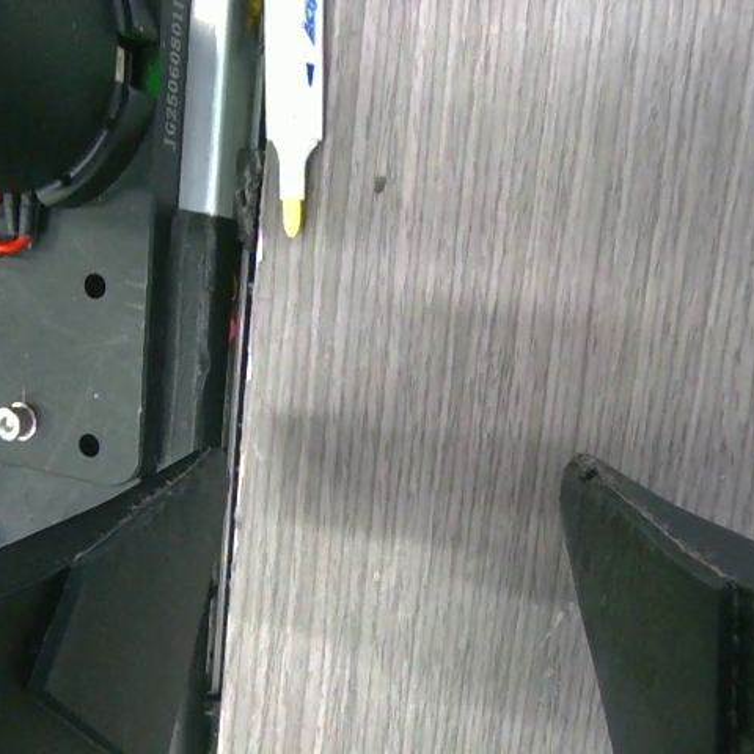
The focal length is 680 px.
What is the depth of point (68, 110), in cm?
13.5
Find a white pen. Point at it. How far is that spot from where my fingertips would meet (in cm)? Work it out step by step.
Where the fingertips would meet: pixel (388, 468), depth ≈ 14.9 cm
White pen: pixel (296, 66), depth ≈ 14.9 cm
Ahead = object depth - fingertip depth = 14.9 - 14.9 = 0.0 cm
Right of the fingertips ≈ -2.0 cm
Down from the fingertips ≈ -8.8 cm
Total distance = √(ahead² + right² + down²) = √(0.0² + (-2.0)² + (-8.8)²) = 9.0 cm
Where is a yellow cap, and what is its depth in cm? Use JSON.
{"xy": [291, 203], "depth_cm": 15.4}
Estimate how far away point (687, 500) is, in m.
0.146
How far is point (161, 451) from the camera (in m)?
0.169
